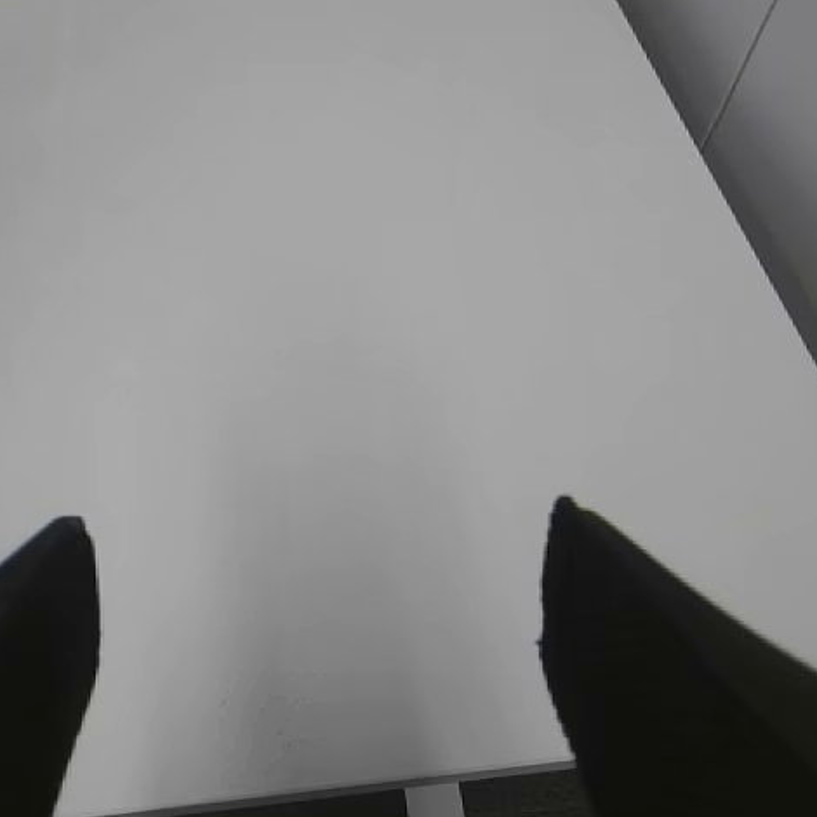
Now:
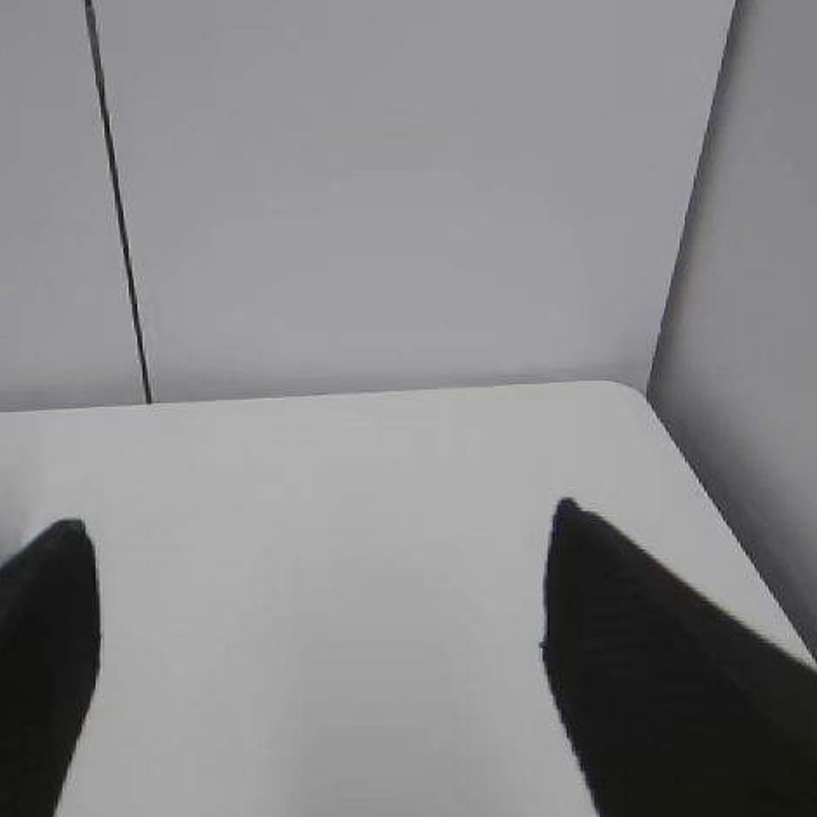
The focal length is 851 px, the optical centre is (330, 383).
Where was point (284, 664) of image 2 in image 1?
[223, 141]
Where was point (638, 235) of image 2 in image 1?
out of view
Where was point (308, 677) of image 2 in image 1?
[245, 149]
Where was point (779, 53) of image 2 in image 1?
out of view
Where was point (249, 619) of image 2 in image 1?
[190, 108]
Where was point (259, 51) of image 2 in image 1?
out of view
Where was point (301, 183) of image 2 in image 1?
out of view
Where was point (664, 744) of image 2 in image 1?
on the gripper
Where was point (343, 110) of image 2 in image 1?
out of view
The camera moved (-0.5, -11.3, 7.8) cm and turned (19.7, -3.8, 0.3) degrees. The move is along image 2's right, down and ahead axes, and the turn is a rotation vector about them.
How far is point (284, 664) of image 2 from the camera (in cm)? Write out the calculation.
In image 1: (223, 141)
Lens distortion: small
With the camera's turn undone = (223, 141) rotated by (-19.7, 3.8, -0.3) degrees = (283, 441)
Parallax in y = 441 - 664 = -223 px
Pixels from centre = 441 - 383 = 58 px
Depth = (focal length * move down - pixels from centre * move ahead) / parallax = (851 * (-11.3) - 58 * 7.8) / (-223) = (-9616.3 - 452.4) / (-223) = -10068.7 / (-223) = 45.2 cm
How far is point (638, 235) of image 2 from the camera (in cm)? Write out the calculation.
In image 1: out of view, so can't triangulate
Depth by eye ≈ 63.8 cm
